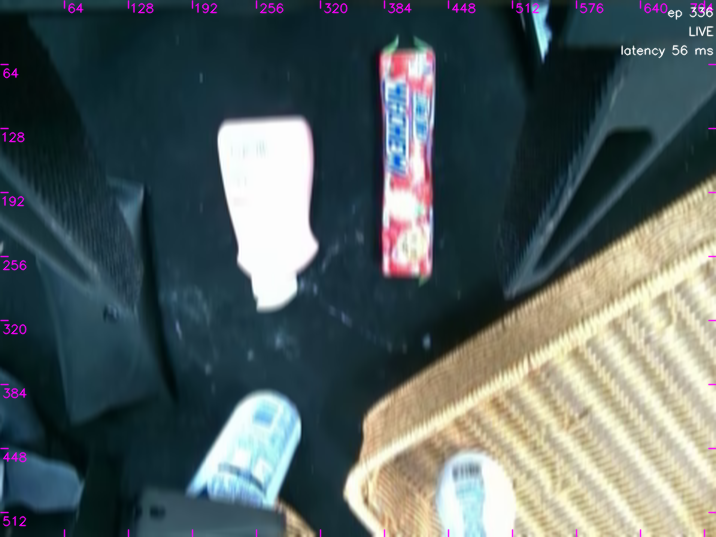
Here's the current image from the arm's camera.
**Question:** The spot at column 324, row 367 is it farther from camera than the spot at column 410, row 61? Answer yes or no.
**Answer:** Yes.

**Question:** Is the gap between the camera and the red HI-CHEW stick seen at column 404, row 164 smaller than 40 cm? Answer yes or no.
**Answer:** Yes.

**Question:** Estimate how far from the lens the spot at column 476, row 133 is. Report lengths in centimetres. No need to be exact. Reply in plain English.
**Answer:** Seen from the camera, the spot at column 476, row 133 lies at a depth of 28 cm.

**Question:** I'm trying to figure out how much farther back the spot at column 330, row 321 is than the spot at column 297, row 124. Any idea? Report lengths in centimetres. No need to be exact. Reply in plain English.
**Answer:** From the viewpoint, the spot at column 330, row 321 is farther than the spot at column 297, row 124 by approximately 6 cm.

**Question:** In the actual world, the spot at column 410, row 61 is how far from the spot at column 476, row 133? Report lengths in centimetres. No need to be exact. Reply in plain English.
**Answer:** From the spot at column 410, row 61 to the spot at column 476, row 133 it is 6 cm.

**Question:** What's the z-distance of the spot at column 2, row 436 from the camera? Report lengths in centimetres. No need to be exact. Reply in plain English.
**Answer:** Measured from the camera, the spot at column 2, row 436 is 36 cm away.

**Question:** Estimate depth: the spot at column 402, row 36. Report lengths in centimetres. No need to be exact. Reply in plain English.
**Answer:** The estimated depth of the spot at column 402, row 36 from the camera is 27 cm.

